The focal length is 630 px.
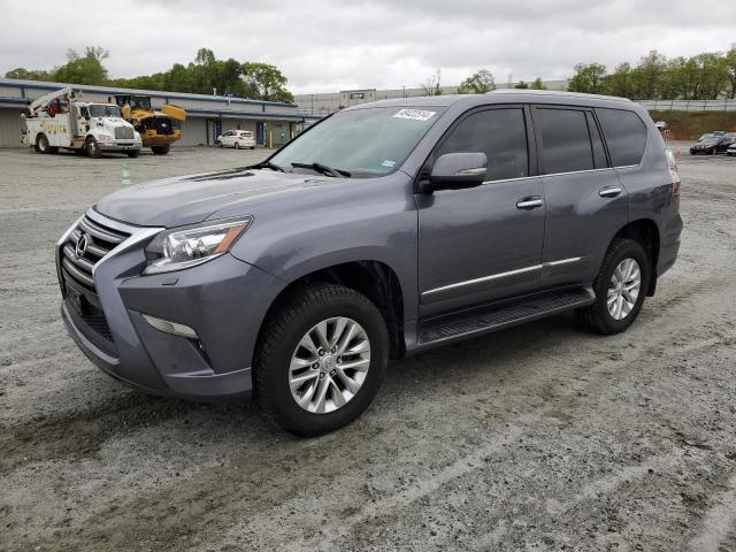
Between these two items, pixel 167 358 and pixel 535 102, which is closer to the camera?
pixel 167 358

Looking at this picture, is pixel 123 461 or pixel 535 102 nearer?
pixel 123 461

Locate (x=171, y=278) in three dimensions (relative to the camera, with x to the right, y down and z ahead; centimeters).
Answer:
(-92, 1, 296)

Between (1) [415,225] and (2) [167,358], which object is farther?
(1) [415,225]

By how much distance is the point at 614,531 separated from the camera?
8.84ft

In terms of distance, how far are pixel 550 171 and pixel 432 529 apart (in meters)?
2.77

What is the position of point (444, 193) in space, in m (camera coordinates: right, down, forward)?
(0.46, -0.50, 3.83)

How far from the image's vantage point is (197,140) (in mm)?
55000

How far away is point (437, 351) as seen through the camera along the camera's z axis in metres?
4.88

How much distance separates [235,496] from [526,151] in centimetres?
295

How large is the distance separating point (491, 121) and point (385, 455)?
2.32m

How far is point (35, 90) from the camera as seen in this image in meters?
43.5

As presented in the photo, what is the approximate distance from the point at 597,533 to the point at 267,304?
1.80 metres

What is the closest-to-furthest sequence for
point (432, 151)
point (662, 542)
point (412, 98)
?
1. point (662, 542)
2. point (432, 151)
3. point (412, 98)

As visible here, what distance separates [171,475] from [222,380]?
53 centimetres

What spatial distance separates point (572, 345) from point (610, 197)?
1205 millimetres

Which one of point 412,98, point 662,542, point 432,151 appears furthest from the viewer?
point 412,98

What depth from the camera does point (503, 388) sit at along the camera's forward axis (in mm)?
4180

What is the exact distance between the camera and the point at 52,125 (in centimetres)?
3148

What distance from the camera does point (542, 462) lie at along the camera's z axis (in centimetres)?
324

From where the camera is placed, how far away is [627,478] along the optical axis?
10.1ft

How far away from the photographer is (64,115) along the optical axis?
30719mm

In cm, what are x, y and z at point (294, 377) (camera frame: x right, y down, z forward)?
(-38, 53, 329)
